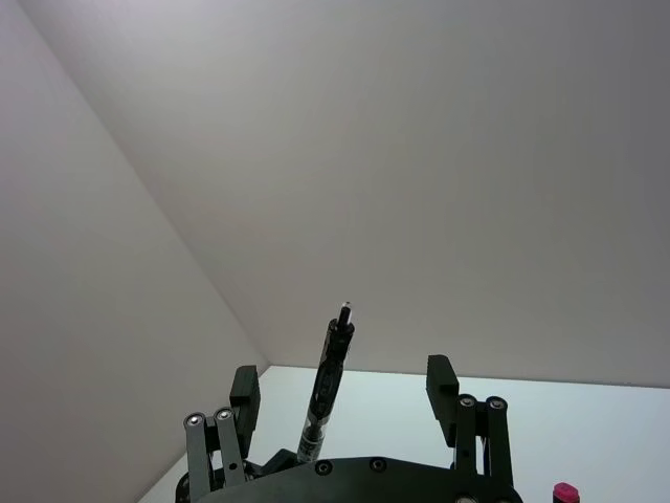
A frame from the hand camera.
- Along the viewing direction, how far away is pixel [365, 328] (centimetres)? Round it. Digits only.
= 74
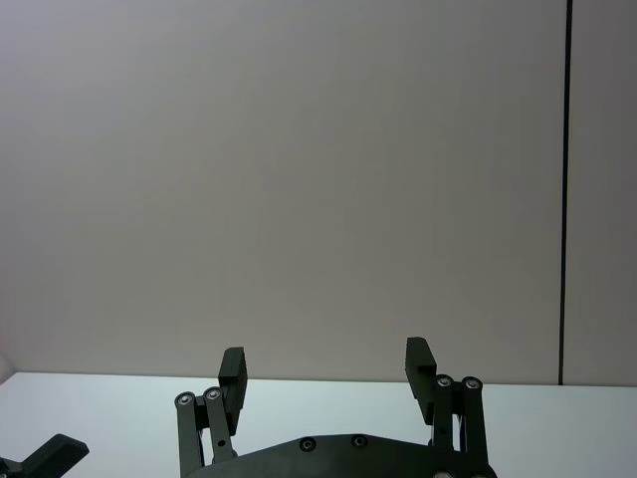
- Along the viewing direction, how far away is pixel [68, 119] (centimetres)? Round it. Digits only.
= 50
